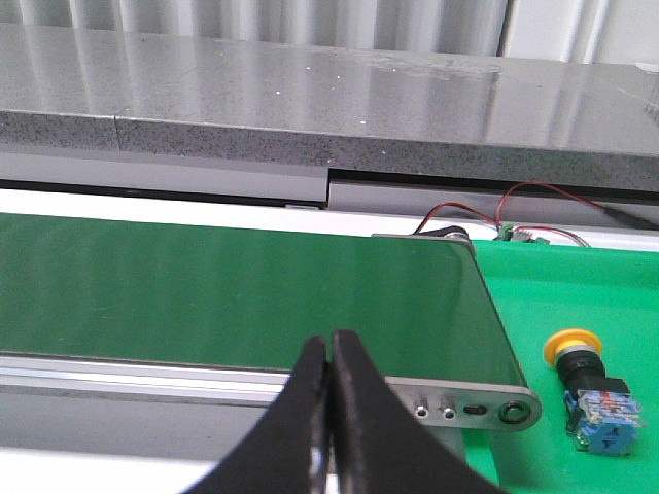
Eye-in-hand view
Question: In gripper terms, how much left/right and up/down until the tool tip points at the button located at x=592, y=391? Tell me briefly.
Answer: Approximately 6.0 in right and 4.6 in down.

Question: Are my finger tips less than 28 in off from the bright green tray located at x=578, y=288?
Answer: yes

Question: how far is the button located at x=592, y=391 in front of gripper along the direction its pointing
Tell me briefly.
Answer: The button located at x=592, y=391: 5.7 in.

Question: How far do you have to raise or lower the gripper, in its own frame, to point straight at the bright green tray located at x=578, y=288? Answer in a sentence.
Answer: It's 4.8 in down.

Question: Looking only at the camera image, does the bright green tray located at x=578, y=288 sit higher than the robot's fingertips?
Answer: Yes.

